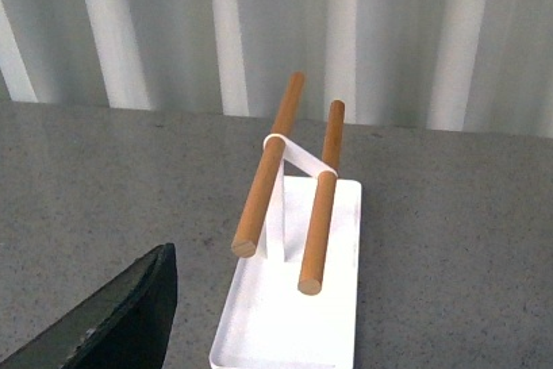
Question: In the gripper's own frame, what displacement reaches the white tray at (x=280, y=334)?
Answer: 5.9 cm to the left, 26.7 cm down, 21.9 cm forward

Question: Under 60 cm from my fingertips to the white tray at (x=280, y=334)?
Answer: Yes

